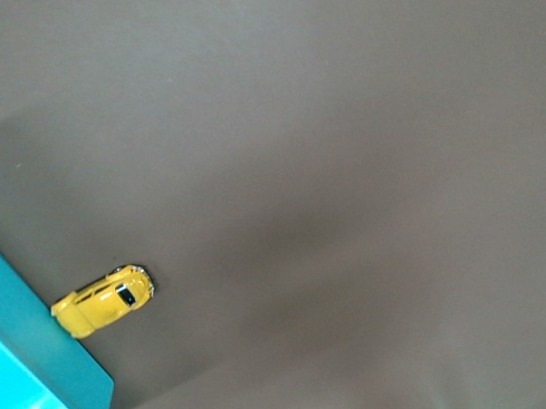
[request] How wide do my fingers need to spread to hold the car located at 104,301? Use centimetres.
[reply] Something like 4.6 cm.
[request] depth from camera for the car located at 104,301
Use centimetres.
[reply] 44.6 cm.
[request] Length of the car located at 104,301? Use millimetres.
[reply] About 110 mm, I think.
